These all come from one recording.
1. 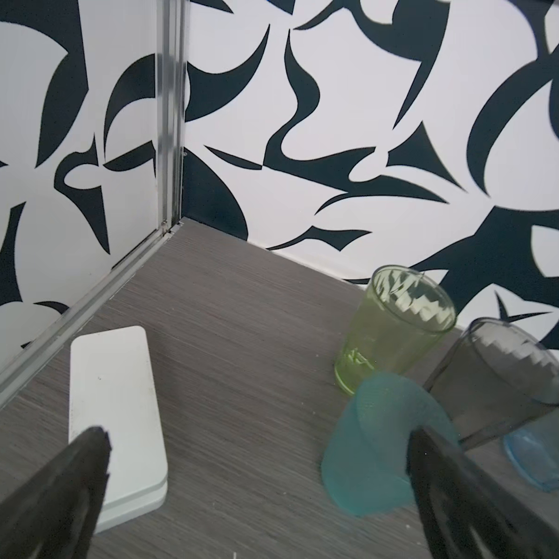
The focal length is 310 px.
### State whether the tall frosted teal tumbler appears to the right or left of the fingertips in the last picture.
Right

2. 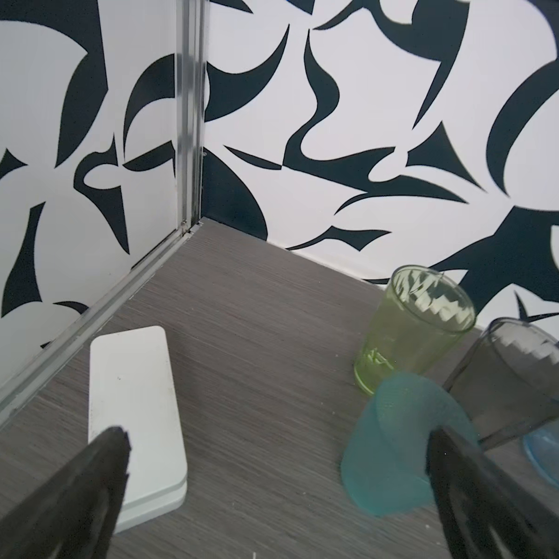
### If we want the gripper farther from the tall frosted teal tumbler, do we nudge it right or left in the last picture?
Left

